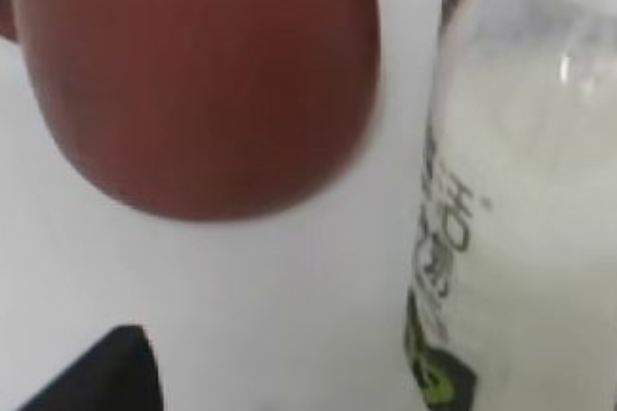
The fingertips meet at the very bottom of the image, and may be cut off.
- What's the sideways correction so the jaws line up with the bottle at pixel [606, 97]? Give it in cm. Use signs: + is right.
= +2.9
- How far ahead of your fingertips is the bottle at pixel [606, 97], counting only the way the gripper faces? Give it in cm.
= 2.1
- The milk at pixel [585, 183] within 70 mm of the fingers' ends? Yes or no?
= Yes.
